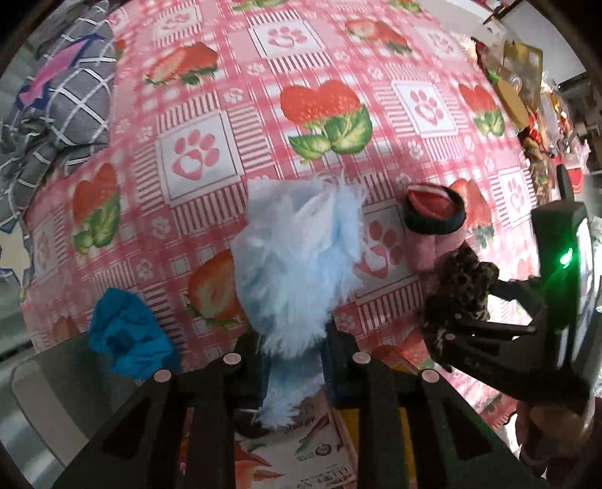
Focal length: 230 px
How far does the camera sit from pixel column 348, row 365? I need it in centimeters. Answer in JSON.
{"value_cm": 8}
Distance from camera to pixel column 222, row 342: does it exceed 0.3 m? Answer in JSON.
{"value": false}
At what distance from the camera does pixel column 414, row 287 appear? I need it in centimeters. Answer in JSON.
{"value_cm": 19}
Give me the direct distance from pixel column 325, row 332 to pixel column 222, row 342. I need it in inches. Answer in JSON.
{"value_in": 5}
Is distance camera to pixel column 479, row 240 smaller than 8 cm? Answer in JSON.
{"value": false}
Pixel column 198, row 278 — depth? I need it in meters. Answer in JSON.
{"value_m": 0.18}
